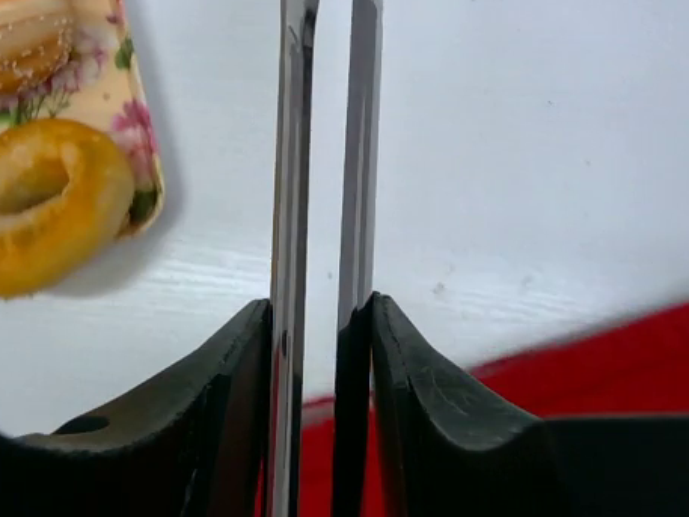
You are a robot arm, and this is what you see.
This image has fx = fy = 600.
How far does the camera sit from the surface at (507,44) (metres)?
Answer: 0.311 metres
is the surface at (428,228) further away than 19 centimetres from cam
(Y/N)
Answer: Y
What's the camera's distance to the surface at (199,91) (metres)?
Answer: 0.312 metres
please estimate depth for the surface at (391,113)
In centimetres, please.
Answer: 31.0 centimetres
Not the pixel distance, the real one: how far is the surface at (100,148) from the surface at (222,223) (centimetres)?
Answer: 7.0 centimetres
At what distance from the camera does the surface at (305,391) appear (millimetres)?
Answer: 301 millimetres
